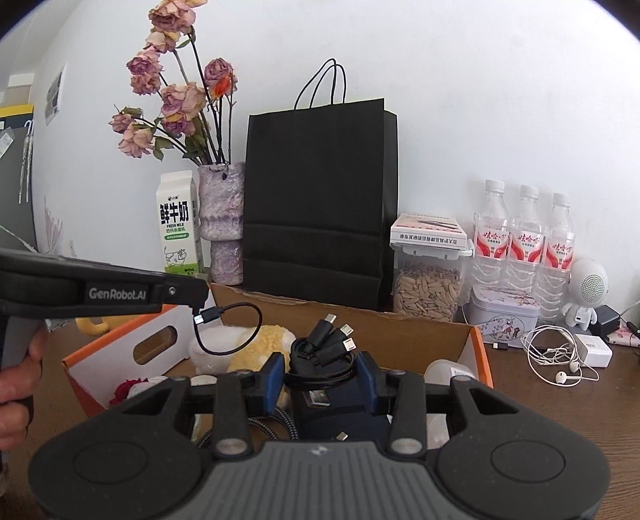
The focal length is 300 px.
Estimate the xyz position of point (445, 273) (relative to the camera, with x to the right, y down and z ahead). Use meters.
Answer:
(0.176, -0.022, 0.397)

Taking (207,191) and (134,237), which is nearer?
(207,191)

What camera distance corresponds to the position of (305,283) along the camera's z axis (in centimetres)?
49.2

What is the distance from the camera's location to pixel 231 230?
528 mm

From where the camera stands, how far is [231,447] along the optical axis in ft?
0.180

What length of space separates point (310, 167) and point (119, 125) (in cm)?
48.3

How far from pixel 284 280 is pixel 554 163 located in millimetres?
523

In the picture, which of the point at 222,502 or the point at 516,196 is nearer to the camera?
the point at 222,502

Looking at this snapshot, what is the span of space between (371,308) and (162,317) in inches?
11.70

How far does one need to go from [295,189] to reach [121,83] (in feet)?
3.128

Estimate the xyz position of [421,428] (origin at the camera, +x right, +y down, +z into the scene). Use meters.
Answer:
(0.024, 0.033, 0.062)

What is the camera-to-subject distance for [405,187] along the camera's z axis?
0.483 meters

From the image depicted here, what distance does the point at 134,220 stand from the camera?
842 millimetres

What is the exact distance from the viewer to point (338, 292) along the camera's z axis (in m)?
0.471

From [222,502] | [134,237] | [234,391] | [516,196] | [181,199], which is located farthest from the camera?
[134,237]

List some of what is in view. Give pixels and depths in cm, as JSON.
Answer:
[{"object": "orange-rimmed cardboard box", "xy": [482, 352], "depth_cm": 22.0}]

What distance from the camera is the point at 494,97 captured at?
36.2cm

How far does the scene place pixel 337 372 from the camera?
13.8cm
